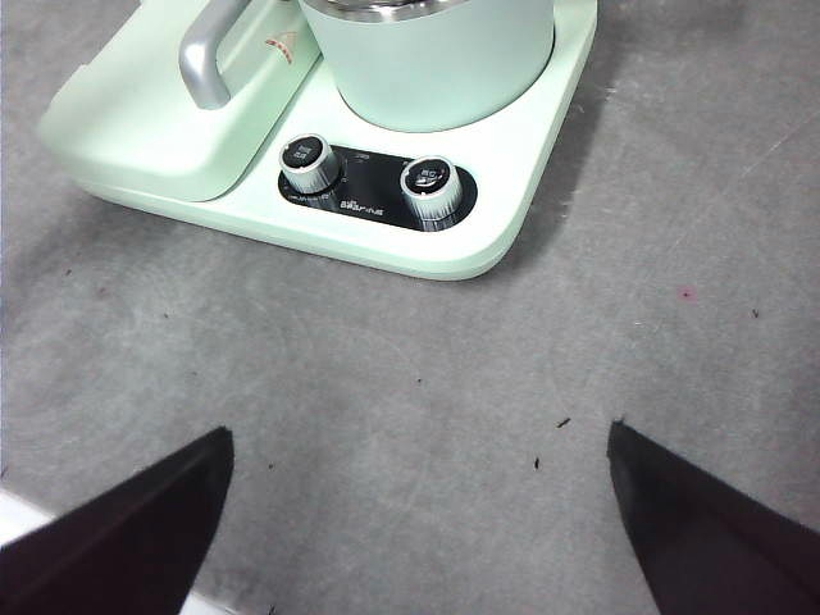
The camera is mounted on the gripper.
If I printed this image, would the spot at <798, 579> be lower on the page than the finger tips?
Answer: Yes.
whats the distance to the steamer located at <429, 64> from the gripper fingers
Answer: The steamer located at <429, 64> is 26.4 cm away.
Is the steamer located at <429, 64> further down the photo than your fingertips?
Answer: No.
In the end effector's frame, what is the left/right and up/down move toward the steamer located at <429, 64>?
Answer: Go 0.5 cm to the right and 8.1 cm up.
